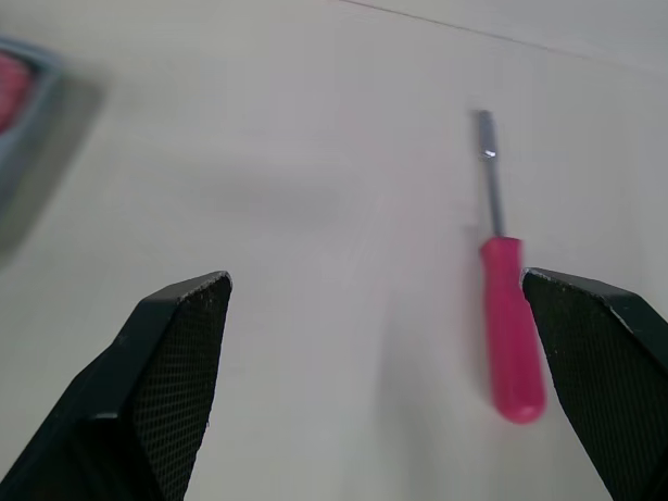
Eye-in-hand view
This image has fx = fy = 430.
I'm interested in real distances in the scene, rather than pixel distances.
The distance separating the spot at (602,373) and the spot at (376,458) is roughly 12.4 cm.
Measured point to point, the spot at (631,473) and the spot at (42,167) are 24.5 cm apart.
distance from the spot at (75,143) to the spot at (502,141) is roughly 23.5 cm
